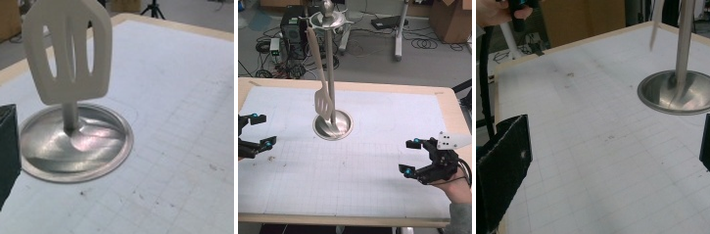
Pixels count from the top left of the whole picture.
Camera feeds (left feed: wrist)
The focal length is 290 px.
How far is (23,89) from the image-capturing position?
0.455 m

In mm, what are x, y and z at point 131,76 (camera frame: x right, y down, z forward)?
(24, -68, 495)

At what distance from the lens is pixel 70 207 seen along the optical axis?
28.4 centimetres

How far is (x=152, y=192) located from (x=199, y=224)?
2.06 inches

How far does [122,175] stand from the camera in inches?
12.52

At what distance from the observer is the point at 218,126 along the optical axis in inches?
15.40

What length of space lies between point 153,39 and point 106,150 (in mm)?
364

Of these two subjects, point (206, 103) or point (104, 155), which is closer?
point (104, 155)

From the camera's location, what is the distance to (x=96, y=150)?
34.2 centimetres

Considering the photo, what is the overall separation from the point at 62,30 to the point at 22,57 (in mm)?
1853

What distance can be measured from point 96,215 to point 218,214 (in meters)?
0.114

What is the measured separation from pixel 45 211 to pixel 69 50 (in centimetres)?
15.8

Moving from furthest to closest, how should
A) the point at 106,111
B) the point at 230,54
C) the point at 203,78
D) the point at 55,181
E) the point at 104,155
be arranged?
1. the point at 230,54
2. the point at 203,78
3. the point at 106,111
4. the point at 104,155
5. the point at 55,181

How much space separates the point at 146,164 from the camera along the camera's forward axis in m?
0.333

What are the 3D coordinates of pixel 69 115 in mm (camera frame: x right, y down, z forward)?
(-55, -2, 339)

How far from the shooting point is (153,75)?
1.648 feet

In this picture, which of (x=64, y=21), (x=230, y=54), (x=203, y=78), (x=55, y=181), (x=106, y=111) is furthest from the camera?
(x=230, y=54)

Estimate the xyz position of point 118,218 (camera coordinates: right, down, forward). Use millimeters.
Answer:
(1, 94, 276)

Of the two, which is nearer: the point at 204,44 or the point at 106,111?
the point at 106,111

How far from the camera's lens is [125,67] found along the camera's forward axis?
1.714 feet

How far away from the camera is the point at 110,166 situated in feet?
1.061

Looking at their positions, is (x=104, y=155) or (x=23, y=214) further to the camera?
(x=104, y=155)

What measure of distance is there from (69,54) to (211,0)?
3.429 meters
